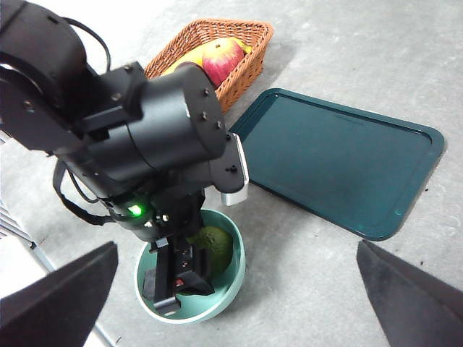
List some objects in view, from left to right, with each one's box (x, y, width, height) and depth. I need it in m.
light green bowl: [135, 210, 110, 114]; 0.347 m
brown wicker basket: [145, 19, 128, 94]; 0.545 m
yellow banana: [161, 37, 91, 38]; 0.562 m
red apple: [203, 38, 41, 49]; 0.511 m
dark green tray: [230, 89, 214, 152]; 0.392 m

